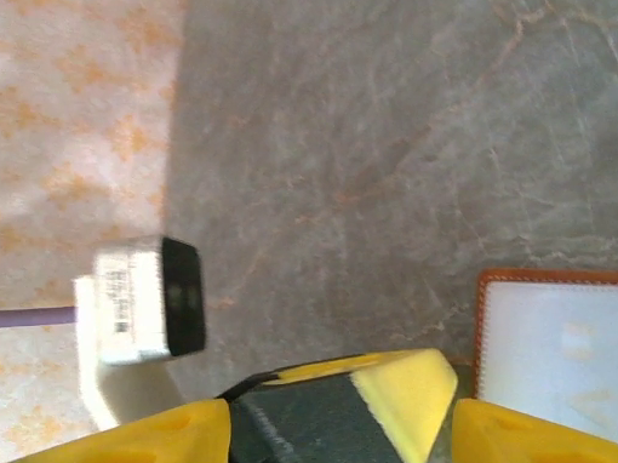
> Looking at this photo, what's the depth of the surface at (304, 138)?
That's 30.3 centimetres.
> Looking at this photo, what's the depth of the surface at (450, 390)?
That's 15.6 centimetres.
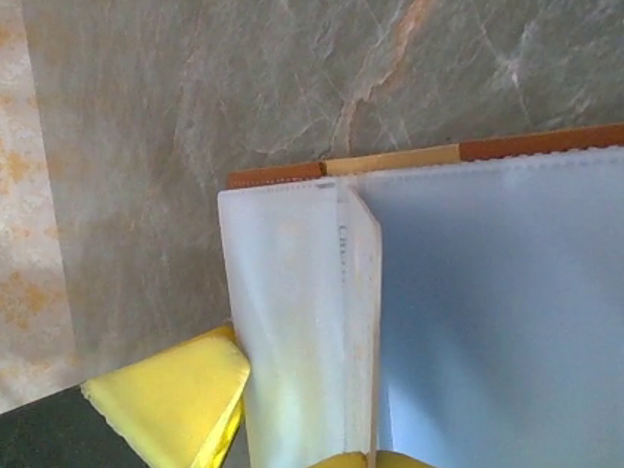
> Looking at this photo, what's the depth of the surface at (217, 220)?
That's 20.9 centimetres.
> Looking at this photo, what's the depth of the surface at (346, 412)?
That's 12.8 centimetres.
